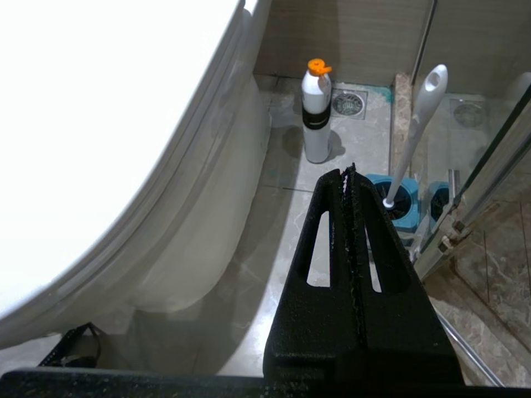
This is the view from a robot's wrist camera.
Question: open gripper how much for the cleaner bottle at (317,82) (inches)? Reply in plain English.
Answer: About 2.2 inches across.

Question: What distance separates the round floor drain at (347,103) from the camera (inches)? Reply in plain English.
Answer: It's about 36.4 inches away.

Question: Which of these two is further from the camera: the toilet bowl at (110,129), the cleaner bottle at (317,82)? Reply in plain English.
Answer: The cleaner bottle is further away.

